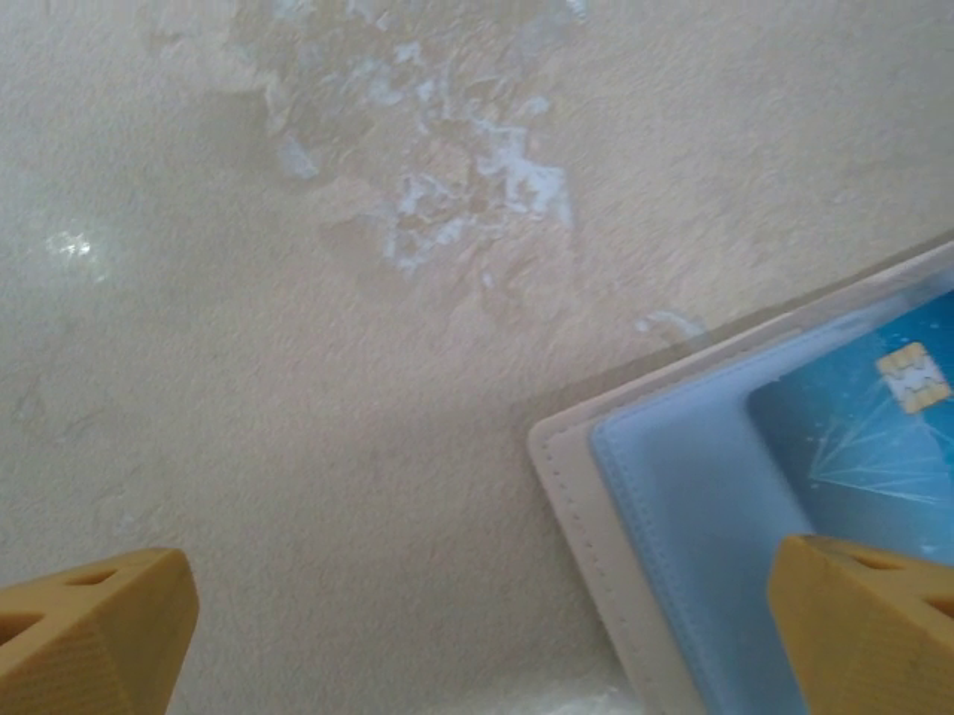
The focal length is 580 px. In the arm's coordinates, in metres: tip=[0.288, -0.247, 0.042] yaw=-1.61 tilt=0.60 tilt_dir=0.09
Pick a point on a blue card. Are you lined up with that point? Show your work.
Blue card: at (856, 425)
Going straight down, the gripper lands at: (486, 537)
Gap right in the image ≈ 0.071 m
Gap up in the image ≈ 0.023 m
Image right, in the arm's axes = (cos(yaw), sin(yaw)) = (cos(-1.61), sin(-1.61)) = (-0.039, -0.999)
Image up, in the arm's axes = (-sin(yaw), cos(yaw)) = (0.999, -0.039)
Move = gap right · image right + gap up · image up = 0.071 · (-0.039, -0.999) + 0.023 · (0.999, -0.039) = (0.020, -0.072) m
Target = tip + move = (0.288, -0.247) + (0.020, -0.072) = (0.308, -0.319) m
Length of the move = √(0.020² + (-0.072)²) = 0.075 m
Lined up (within 0.02 m)? 0.075 ≥ 0.02, so no
